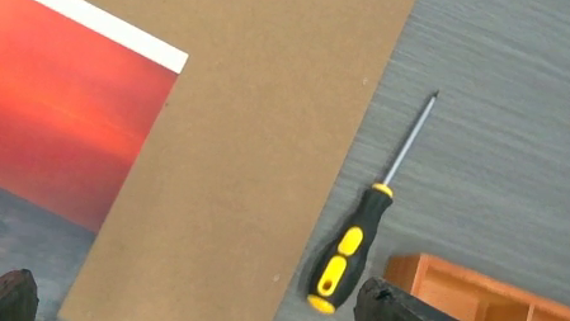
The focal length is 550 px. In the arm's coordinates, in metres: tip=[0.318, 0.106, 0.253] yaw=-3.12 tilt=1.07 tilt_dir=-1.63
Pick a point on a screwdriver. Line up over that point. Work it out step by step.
Screwdriver: at (343, 259)
Where the gripper would land: (145, 311)
Offset right in the image: about 0.134 m
Offset up in the image: about 0.036 m
Image right, in the arm's axes = (cos(yaw), sin(yaw)) = (cos(-3.12), sin(-3.12)) = (-1.000, -0.022)
Image up, in the arm's axes = (-sin(yaw), cos(yaw)) = (0.022, -1.000)
Move = offset right * image right + offset up * image up = 0.134 * (-1.000, -0.022) + 0.036 * (0.022, -1.000) = (-0.133, -0.039) m
Target = tip + move = (0.318, 0.106) + (-0.133, -0.039) = (0.185, 0.067) m
Distance to move = sqrt((-0.133)^2 + (-0.039)^2) = 0.139 m
Lined up before the move (within 0.02 m)? 0.139 >= 0.02, so no
